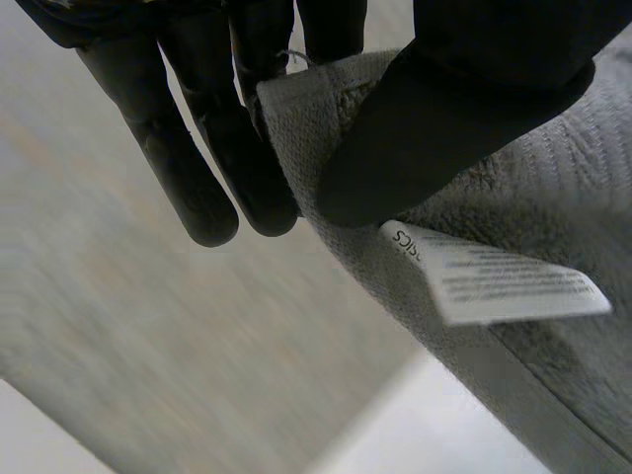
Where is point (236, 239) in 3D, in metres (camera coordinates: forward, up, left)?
(0.549, 0.001, 0.114)

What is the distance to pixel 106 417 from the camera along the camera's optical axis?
1.695ft

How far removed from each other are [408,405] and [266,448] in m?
0.224

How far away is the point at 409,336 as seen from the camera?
0.618 m

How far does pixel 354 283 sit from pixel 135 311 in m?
0.311

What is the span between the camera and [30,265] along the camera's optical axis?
0.485 meters

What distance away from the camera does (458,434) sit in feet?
1.392

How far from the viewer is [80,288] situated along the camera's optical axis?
1.644 feet

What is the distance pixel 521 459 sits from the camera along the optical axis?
0.361m

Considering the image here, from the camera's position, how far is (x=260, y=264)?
55.9 cm

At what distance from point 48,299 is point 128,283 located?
0.097 m

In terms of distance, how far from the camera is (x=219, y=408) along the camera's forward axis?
1.815 feet

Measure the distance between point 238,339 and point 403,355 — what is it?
0.253 meters

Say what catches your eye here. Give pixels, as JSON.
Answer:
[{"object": "white care label", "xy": [495, 280]}, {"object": "towel", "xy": [554, 197]}]

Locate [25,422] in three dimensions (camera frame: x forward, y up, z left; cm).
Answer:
(47.5, -22.5, 36.0)
